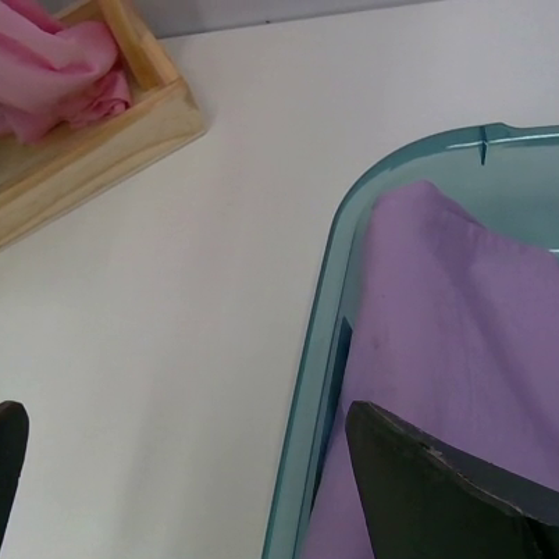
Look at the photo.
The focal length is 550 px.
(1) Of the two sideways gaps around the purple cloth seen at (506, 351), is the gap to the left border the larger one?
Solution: Yes
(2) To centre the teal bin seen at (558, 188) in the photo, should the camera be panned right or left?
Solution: Right
